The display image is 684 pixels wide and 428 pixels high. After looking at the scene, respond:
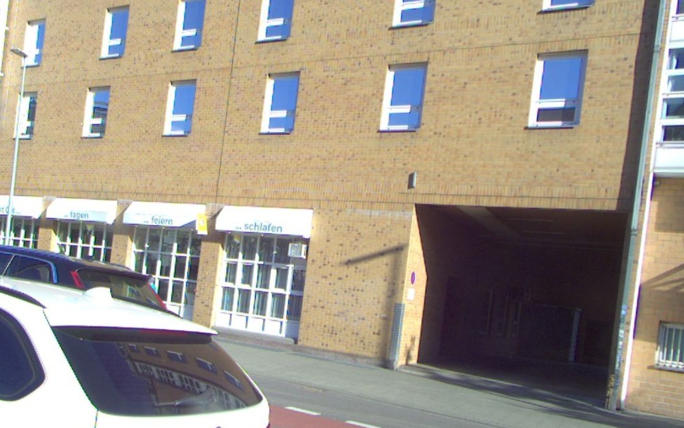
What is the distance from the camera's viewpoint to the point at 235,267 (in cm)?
2044

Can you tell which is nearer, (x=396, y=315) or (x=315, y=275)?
(x=396, y=315)

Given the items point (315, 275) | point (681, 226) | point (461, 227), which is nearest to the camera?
point (681, 226)

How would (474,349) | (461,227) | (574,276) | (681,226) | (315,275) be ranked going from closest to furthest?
(681,226)
(315,275)
(461,227)
(474,349)
(574,276)

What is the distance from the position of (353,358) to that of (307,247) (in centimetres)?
342

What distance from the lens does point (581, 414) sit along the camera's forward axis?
1392cm

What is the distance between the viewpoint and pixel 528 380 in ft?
60.5

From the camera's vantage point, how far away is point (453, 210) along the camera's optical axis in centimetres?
1888

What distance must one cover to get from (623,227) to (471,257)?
19.2 ft

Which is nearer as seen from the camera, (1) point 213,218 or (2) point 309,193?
(2) point 309,193

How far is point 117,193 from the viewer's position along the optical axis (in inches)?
885

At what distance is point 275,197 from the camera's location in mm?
19783

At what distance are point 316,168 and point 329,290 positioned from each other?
11.3 feet

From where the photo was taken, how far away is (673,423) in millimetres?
14547

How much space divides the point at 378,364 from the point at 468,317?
7.15 m

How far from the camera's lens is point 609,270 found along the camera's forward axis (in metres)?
30.9

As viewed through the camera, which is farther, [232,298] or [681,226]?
[232,298]

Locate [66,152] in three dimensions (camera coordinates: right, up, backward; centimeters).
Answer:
(-1024, 224, -2379)

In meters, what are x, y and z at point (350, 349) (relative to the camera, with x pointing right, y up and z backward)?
(0.23, -3.62, -18.00)

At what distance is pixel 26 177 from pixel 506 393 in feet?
62.9

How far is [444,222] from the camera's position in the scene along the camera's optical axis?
20.3m

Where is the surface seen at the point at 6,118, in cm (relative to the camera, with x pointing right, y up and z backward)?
(-1346, 373, -2558)

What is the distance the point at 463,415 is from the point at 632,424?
13.1ft
